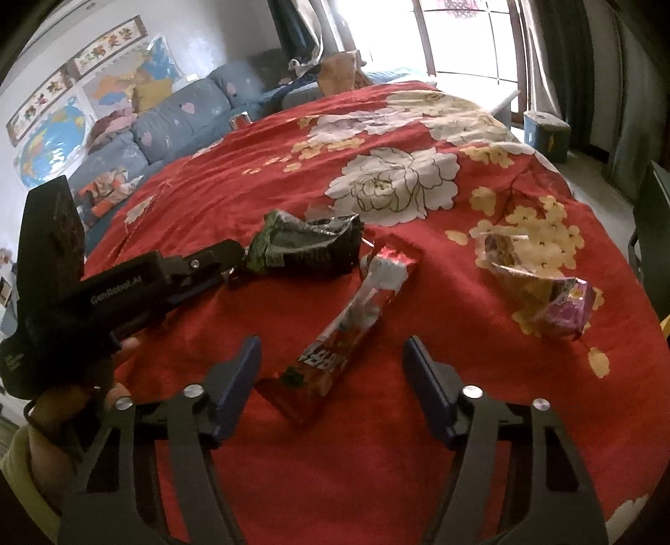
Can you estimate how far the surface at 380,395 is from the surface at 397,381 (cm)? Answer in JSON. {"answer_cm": 1.0}
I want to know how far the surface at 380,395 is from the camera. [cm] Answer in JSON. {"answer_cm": 10.5}
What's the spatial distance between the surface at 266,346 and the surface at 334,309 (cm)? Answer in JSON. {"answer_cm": 4.4}
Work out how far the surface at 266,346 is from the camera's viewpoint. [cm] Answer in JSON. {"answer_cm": 13.8}
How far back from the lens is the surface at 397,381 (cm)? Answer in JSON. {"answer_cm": 10.7}
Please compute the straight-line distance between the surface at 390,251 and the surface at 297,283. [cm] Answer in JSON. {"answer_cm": 6.0}
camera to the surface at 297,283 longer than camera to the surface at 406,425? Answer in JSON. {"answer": true}
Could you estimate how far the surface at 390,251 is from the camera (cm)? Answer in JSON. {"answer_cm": 14.2}
